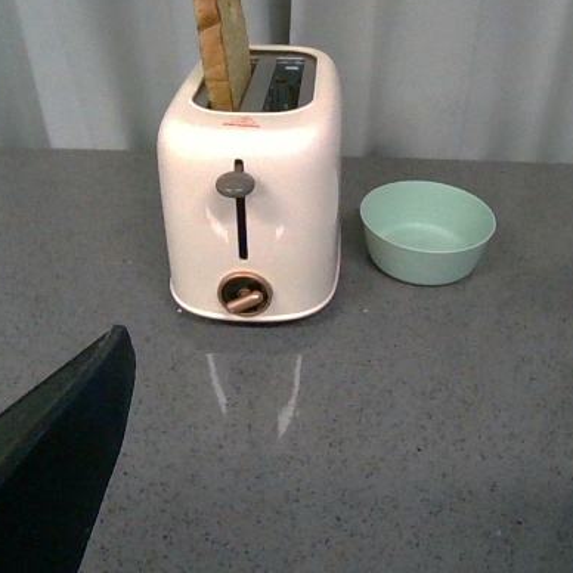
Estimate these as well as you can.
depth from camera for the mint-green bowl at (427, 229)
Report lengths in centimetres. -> Around 57.9 centimetres.
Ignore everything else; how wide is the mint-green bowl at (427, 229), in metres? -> Around 0.113 metres.
